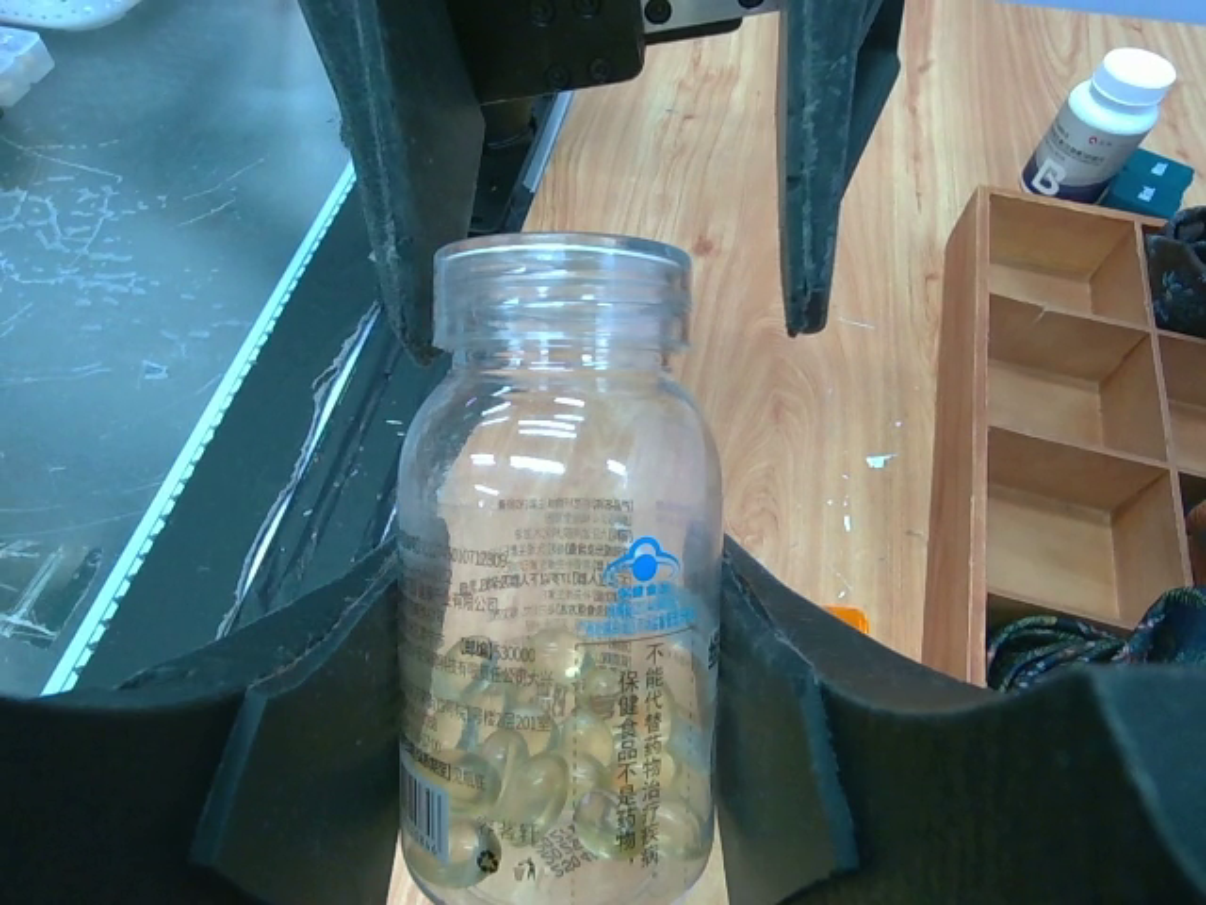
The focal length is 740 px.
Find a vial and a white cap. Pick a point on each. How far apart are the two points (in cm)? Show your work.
Vial: at (558, 472), depth ≈ 9.2 cm
White cap: at (1133, 76), depth ≈ 41.3 cm
Difference across the image ≈ 37.6 cm
Depth difference = 41.3 - 9.2 = 32.1 cm
Straight-line distance = √(difference across the image² + depth difference²) = √(37.6² + 32.1²) = 49.4 cm
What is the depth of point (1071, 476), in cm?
34.9
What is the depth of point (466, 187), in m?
0.15
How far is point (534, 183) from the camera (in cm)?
48.3
